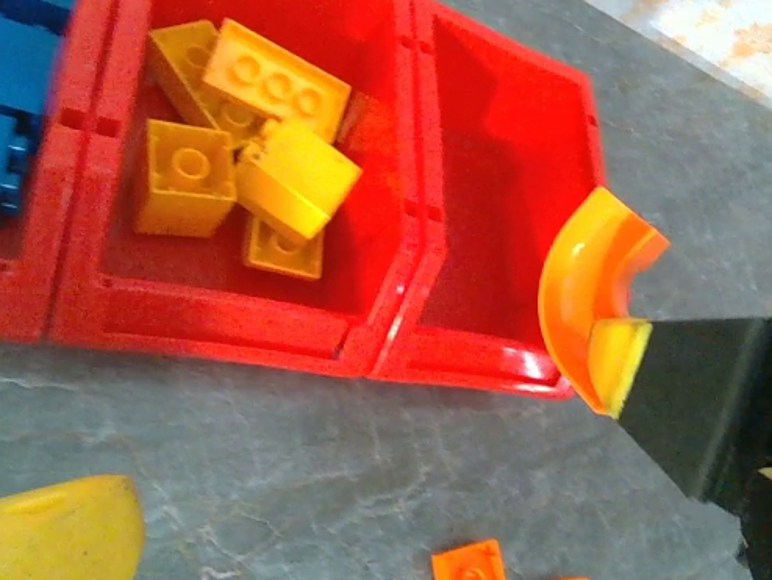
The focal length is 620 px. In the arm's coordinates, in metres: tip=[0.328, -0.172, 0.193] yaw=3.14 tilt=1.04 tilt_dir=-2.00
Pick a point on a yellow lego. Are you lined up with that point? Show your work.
Yellow lego: at (252, 71)
Spot straight below the gripper: (166, 547)
Offset right in the image ≈ -0.007 m, after correcting for the viewing angle (in raw pixels, the point is right of the landing spot)
Offset up in the image ≈ 0.197 m
Image right, in the arm's axes = (cos(yaw), sin(yaw)) = (cos(3.14), sin(3.14)) = (-1.000, 0.002)
Image up, in the arm's axes = (-sin(yaw), cos(yaw)) = (-0.002, -1.000)
Move = offset right * image right + offset up * image up = -0.007 * (-1.000, 0.002) + 0.197 * (-0.002, -1.000) = (0.007, -0.197) m
Goal = tip + move = (0.328, -0.172) + (0.007, -0.197) = (0.335, -0.369) m
Distance to move = sqrt(0.007^2 + (-0.197)^2) = 0.197 m
Lined up (within 0.02 m)? 0.197 >= 0.02, so no
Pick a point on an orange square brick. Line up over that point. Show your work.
Orange square brick: at (471, 579)
Spot straight below the gripper: (166, 547)
Offset right in the image ≈ 0.132 m
Offset up in the image ≈ -0.012 m
Image right, in the arm's axes = (cos(yaw), sin(yaw)) = (cos(3.14), sin(3.14)) = (-1.000, 0.002)
Image up, in the arm's axes = (-sin(yaw), cos(yaw)) = (-0.002, -1.000)
Move = offset right * image right + offset up * image up = 0.132 * (-1.000, 0.002) + (-0.012) * (-0.002, -1.000) = (-0.132, 0.012) m
Goal = tip + move = (0.328, -0.172) + (-0.132, 0.012) = (0.196, -0.160) m
Distance to move = sqrt((-0.132)^2 + 0.012^2) = 0.133 m
Already lined up (within 0.02 m)? 0.133 >= 0.02, so no
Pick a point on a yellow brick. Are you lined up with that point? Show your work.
Yellow brick: at (293, 180)
Spot straight below the gripper: (166, 547)
Offset right in the image ≈ 0.012 m
Offset up in the image ≈ 0.134 m
Image right, in the arm's axes = (cos(yaw), sin(yaw)) = (cos(3.14), sin(3.14)) = (-1.000, 0.002)
Image up, in the arm's axes = (-sin(yaw), cos(yaw)) = (-0.002, -1.000)
Move = offset right * image right + offset up * image up = 0.012 * (-1.000, 0.002) + 0.134 * (-0.002, -1.000) = (-0.012, -0.134) m
Goal = tip + move = (0.328, -0.172) + (-0.012, -0.134) = (0.316, -0.306) m
Distance to move = sqrt((-0.012)^2 + (-0.134)^2) = 0.135 m
Lined up (within 0.02 m)? 0.135 >= 0.02, so no
